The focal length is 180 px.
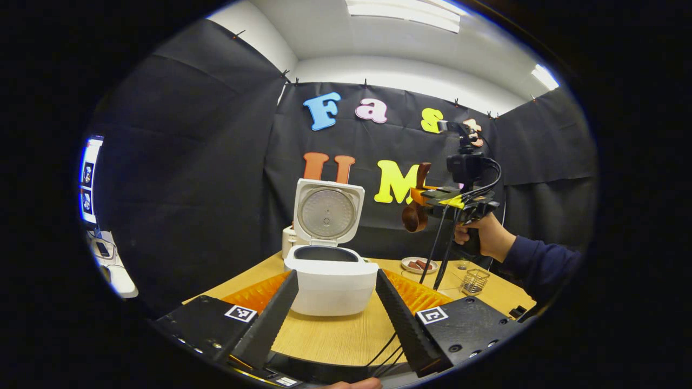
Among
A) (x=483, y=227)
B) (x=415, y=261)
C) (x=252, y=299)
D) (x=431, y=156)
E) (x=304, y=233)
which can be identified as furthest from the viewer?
(x=431, y=156)

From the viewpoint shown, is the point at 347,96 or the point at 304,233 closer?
the point at 304,233

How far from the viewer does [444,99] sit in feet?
3.474

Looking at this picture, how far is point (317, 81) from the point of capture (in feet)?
3.794

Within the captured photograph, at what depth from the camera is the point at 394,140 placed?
1.064m

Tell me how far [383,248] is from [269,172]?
90.4 cm

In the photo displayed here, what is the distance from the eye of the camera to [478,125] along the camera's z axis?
3.295 feet

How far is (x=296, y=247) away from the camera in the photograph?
0.512 m

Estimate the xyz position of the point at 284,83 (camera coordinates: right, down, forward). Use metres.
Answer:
(-0.464, -0.993, 0.980)

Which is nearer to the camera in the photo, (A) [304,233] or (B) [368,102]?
(A) [304,233]

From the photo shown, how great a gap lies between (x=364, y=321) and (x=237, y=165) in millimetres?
968

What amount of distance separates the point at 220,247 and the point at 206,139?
2.053 ft

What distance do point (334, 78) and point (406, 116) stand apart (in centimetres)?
76.3

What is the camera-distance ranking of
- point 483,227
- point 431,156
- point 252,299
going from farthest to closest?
point 431,156 > point 483,227 > point 252,299

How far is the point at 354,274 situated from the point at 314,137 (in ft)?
3.269

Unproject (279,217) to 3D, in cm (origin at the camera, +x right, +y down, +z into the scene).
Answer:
(-41.7, 14.1, 103.4)

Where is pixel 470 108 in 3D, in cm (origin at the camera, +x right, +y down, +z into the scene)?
(111.2, -89.8, 102.3)

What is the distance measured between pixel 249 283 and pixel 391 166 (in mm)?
1030

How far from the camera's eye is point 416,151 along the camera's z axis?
1059 mm

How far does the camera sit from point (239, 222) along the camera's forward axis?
2.761 feet

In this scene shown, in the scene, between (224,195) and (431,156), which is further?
(431,156)

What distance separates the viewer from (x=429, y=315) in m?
0.061

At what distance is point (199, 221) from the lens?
23.23 inches
